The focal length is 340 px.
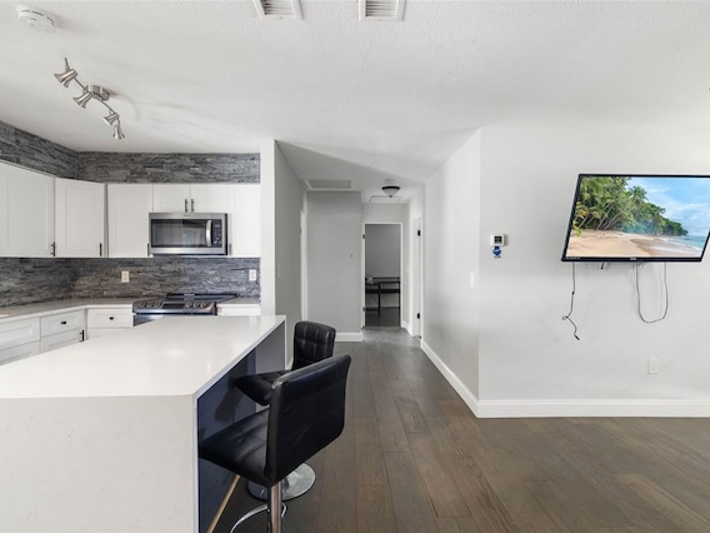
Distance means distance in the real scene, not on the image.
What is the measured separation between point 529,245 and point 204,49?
262cm

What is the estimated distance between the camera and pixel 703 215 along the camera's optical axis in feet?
8.46

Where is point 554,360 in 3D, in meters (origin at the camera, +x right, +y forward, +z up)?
(1.65, 2.81, -0.78)

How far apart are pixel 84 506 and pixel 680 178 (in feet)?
12.3

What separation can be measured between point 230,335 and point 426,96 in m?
1.93

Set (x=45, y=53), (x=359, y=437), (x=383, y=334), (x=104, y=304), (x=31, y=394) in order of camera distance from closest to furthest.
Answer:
1. (x=31, y=394)
2. (x=45, y=53)
3. (x=359, y=437)
4. (x=104, y=304)
5. (x=383, y=334)

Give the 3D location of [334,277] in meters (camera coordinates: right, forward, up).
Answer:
(-0.32, 5.29, -0.16)

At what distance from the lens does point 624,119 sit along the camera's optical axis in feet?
8.63

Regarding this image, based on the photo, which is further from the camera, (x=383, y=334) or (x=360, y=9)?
(x=383, y=334)

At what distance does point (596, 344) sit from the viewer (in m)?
2.82

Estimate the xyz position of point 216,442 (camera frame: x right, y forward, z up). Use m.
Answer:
(-0.54, 1.33, -0.69)

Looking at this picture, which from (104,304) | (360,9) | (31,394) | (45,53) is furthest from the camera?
(104,304)

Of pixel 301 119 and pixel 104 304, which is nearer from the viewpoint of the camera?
pixel 301 119

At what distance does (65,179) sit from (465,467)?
4201 mm

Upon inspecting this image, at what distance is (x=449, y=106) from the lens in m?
2.43

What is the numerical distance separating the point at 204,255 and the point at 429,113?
2.46 m

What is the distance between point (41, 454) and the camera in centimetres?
96

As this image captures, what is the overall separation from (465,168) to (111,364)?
2976 mm

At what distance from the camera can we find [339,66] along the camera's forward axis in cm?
193

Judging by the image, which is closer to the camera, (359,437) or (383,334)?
(359,437)

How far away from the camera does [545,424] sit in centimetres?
267

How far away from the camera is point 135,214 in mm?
3448

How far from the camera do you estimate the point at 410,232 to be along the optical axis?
19.9 ft
